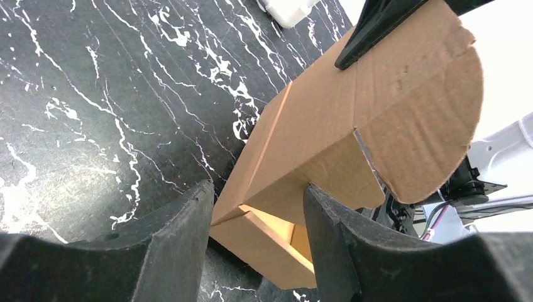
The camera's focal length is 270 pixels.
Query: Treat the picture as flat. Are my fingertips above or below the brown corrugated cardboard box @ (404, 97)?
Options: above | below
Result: below
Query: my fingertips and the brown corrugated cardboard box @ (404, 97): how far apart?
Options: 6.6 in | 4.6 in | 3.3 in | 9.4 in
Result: 3.3 in
